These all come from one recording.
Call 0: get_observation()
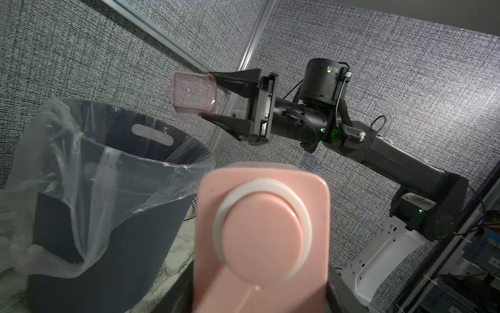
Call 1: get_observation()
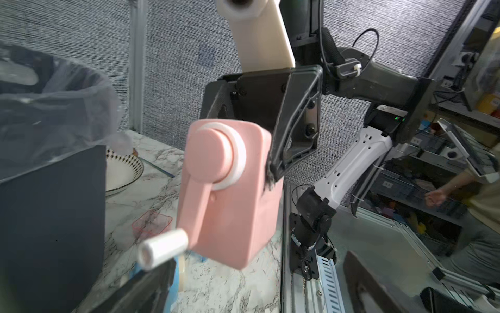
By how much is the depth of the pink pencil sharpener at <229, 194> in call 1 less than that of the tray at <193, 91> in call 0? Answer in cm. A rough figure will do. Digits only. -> 14
